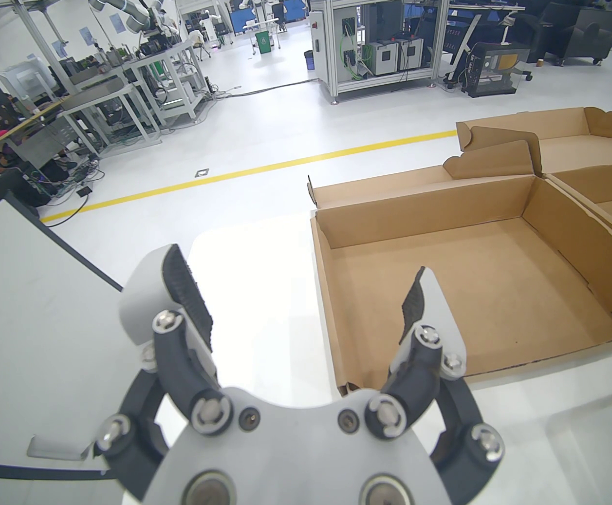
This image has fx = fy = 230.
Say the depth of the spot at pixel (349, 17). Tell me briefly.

It's about 2.22 m away.

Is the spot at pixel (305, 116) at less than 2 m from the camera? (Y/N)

N.

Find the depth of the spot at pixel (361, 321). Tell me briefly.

I'd say 0.28 m.

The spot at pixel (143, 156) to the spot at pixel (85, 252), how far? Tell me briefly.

It's about 1.58 m.

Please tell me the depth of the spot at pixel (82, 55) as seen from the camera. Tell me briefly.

It's 3.69 m away.

